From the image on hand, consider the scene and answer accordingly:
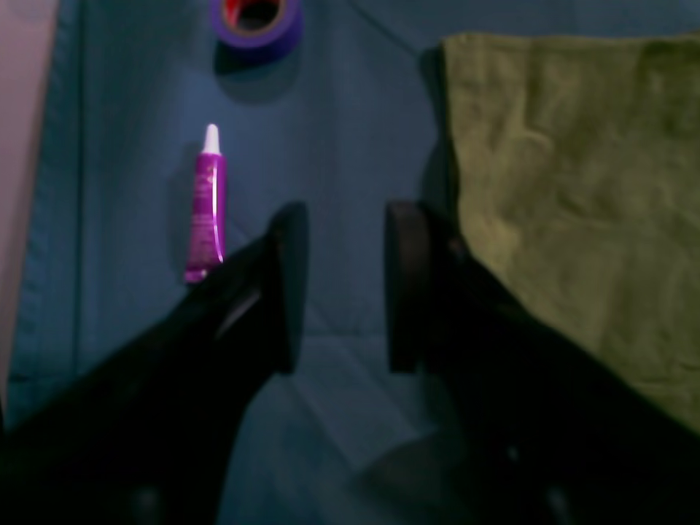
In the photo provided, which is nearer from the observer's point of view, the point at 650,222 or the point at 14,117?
the point at 650,222

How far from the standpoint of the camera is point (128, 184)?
9.14 inches

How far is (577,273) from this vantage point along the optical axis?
192 mm

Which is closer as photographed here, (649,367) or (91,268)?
(649,367)

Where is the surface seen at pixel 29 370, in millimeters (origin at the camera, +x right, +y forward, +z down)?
(-170, 212, 57)

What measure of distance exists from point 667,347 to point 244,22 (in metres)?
0.28

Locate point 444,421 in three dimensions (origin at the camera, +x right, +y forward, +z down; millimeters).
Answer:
(46, 188, 77)

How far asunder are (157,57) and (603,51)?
255mm

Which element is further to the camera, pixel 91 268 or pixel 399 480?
pixel 91 268

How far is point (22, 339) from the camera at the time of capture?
21.4 cm

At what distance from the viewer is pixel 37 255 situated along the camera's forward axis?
0.741 feet

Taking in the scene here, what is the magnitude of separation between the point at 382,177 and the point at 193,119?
11.7cm

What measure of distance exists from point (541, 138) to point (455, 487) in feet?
0.59

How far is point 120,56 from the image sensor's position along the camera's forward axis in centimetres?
25.0

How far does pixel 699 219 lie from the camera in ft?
0.62

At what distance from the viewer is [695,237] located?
0.19 m

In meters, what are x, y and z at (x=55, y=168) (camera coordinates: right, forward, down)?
(-0.175, 0.239, -0.056)

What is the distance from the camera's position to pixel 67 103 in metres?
0.25

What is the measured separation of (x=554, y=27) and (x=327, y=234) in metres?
0.17

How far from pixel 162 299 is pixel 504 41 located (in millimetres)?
232

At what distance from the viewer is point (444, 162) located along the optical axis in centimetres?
21.1
